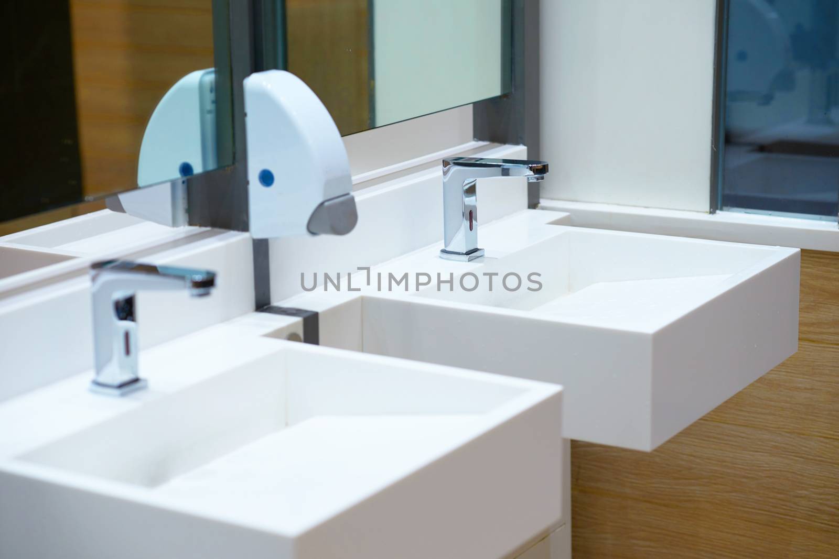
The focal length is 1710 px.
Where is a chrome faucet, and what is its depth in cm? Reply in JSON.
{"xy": [124, 317], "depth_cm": 177.9}
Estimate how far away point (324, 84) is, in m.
2.199
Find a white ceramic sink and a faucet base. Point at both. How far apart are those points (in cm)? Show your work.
White ceramic sink: pixel (587, 319), depth ≈ 202.8 cm
Faucet base: pixel (119, 388), depth ≈ 177.1 cm
Gap in the image plane ≈ 51.5 cm
Depth gap = 202.8 − 177.1 = 25.7 cm
Distance = √(gap in the image plane² + depth gap²) = √(51.5² + 25.7²) = 57.6 cm
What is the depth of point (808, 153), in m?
2.584
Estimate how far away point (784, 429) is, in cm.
265.3
